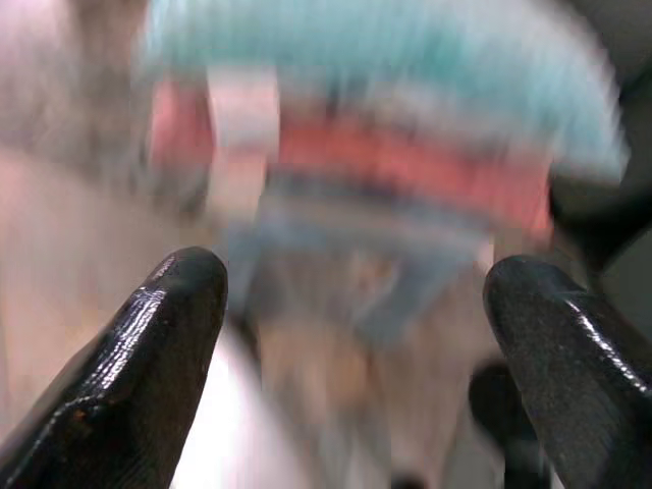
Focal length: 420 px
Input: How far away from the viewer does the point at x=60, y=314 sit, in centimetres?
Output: 55.2 cm
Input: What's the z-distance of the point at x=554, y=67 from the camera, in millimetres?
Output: 324 mm
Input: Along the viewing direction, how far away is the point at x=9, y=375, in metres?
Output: 0.496 m
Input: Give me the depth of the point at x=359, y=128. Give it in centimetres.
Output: 32.2 cm
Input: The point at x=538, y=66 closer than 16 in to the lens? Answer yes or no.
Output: yes
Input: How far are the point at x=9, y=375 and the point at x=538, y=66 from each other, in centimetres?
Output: 64.8 cm
